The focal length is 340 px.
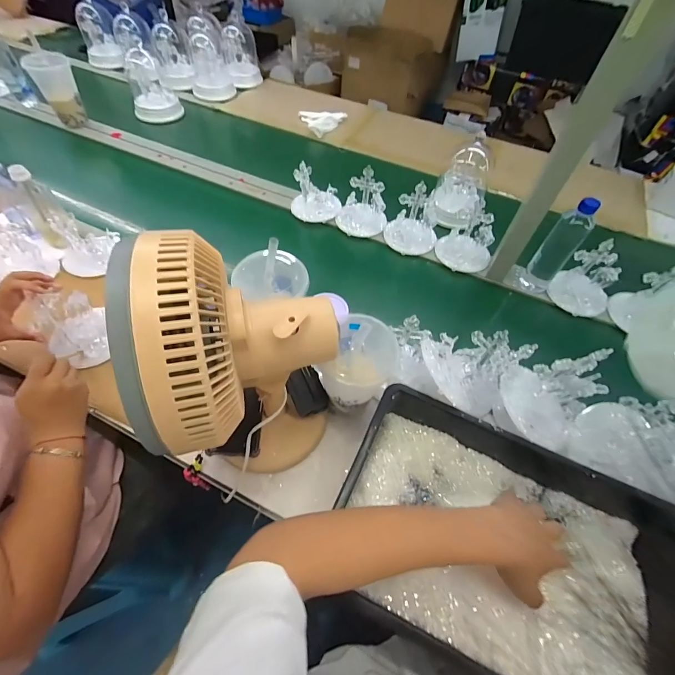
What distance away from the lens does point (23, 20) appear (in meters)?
1.72

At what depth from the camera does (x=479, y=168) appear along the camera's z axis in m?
0.83

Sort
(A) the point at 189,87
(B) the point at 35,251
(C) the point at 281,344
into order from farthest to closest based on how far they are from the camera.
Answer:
1. (A) the point at 189,87
2. (B) the point at 35,251
3. (C) the point at 281,344

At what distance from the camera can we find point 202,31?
47.43 inches

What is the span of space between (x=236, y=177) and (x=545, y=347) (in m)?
0.95

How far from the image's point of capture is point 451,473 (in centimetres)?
51.6

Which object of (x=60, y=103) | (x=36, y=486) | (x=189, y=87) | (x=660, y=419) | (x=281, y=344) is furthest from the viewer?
(x=189, y=87)

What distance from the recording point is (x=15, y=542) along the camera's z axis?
386 mm

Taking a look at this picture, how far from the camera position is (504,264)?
30.09 inches

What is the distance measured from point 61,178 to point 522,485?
192.4 cm

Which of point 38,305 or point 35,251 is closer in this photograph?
point 38,305

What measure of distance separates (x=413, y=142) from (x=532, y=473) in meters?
1.14

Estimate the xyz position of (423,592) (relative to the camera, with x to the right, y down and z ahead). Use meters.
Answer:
(0.102, 0.304, 0.405)

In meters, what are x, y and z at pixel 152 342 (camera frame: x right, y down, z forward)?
(-0.140, 0.004, 0.256)

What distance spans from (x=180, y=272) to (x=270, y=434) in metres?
0.32

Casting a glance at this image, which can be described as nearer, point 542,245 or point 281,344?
point 281,344

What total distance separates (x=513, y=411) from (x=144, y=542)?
1108 mm

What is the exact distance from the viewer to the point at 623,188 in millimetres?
1033

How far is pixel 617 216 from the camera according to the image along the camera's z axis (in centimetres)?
104.7

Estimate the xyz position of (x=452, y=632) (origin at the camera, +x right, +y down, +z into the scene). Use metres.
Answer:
(0.129, 0.329, 0.378)

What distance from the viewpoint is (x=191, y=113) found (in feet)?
4.38

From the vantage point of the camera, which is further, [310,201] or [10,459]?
[310,201]

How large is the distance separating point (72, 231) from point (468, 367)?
0.82m
